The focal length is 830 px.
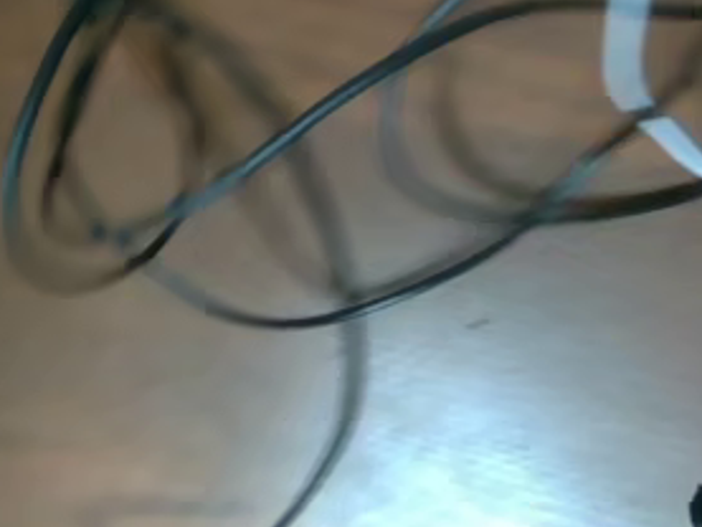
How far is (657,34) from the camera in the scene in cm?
28.8

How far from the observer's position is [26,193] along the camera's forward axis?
1.329 feet

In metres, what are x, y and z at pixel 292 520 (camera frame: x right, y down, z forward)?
(-0.026, 0.118, 0.372)

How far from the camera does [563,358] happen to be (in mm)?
315

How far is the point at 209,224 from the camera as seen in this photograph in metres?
0.368

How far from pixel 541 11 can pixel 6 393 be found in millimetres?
322

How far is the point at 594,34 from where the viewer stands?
0.296m

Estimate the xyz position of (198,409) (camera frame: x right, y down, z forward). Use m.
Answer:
(-0.071, 0.069, 0.384)

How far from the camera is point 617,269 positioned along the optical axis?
0.303 meters

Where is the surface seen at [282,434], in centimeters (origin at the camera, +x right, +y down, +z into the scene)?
(-3.1, 7.7, 36.8)

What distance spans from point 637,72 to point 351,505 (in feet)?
0.698

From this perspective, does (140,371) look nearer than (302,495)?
No

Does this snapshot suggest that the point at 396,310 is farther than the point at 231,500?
No

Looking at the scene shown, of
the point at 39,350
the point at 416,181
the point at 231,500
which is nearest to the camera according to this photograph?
the point at 416,181

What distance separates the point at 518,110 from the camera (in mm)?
310

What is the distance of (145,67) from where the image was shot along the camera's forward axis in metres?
0.369

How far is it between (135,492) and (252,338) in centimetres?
10.9

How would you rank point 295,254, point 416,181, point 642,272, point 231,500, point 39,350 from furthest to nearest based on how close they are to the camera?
1. point 39,350
2. point 231,500
3. point 295,254
4. point 416,181
5. point 642,272

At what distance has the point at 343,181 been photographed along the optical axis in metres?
0.340

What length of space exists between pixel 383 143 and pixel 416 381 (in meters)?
0.098

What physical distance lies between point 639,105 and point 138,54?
214 mm

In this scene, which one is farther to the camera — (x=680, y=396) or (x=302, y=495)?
(x=302, y=495)

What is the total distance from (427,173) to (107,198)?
15.5cm
